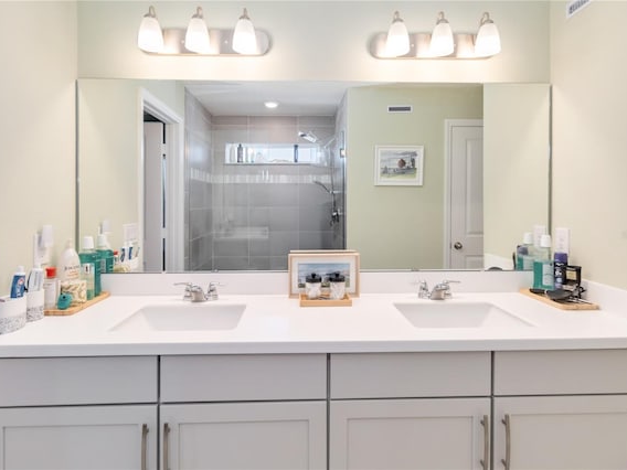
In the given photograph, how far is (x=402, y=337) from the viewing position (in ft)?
3.91

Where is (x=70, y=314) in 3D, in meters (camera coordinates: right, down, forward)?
(-0.84, 0.27, 1.42)

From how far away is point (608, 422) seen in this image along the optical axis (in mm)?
1216

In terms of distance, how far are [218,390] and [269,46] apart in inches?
54.5

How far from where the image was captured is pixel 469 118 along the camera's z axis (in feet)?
5.94

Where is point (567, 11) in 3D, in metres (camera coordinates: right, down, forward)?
(1.03, -0.90, 1.70)

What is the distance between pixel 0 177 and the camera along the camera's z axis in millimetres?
1259

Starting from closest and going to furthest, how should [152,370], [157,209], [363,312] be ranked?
[152,370] → [363,312] → [157,209]

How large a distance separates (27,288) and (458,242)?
5.38 feet

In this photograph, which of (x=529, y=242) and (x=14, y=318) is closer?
(x=14, y=318)

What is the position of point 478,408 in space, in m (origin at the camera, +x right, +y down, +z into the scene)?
(0.47, 0.50, 1.20)

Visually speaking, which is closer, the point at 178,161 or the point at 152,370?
the point at 152,370

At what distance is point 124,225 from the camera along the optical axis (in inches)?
69.7

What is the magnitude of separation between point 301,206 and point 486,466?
1.13 meters

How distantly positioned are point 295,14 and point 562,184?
134 centimetres

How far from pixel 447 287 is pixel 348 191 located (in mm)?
577

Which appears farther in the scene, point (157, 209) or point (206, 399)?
point (157, 209)

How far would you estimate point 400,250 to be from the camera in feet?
5.94

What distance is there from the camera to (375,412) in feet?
3.87

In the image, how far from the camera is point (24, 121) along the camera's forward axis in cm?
137

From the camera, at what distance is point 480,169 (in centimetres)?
183

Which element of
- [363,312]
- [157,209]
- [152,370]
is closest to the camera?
[152,370]

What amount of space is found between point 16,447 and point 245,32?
63.2 inches
